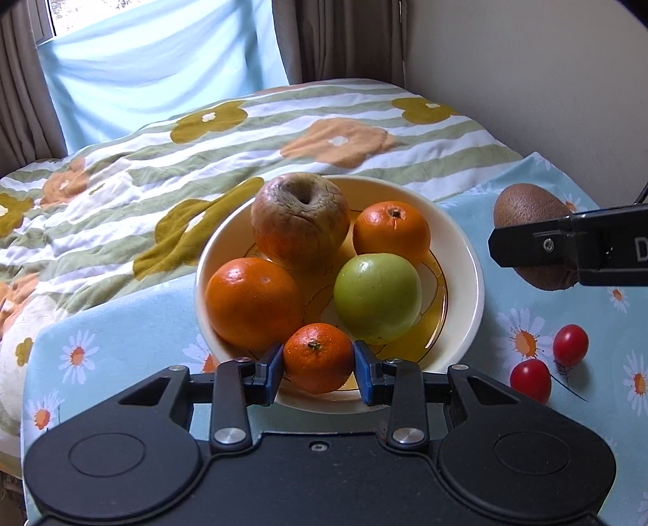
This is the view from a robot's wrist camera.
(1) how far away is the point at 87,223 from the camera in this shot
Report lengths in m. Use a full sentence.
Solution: In this image, the depth of the point at 87,223 is roughly 0.607 m.
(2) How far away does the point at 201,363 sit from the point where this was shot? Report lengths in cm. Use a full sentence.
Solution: In camera coordinates, the point at 201,363 has a depth of 19.5 cm.
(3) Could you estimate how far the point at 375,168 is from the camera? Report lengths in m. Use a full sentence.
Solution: Seen from the camera, the point at 375,168 lies at a depth of 0.623 m.
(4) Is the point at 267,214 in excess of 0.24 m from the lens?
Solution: No
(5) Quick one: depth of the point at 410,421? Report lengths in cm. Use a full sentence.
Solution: The camera is separated from the point at 410,421 by 6.7 cm.
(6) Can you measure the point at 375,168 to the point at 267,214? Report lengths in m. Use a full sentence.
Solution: The direct distance between the point at 375,168 and the point at 267,214 works out to 0.505 m.
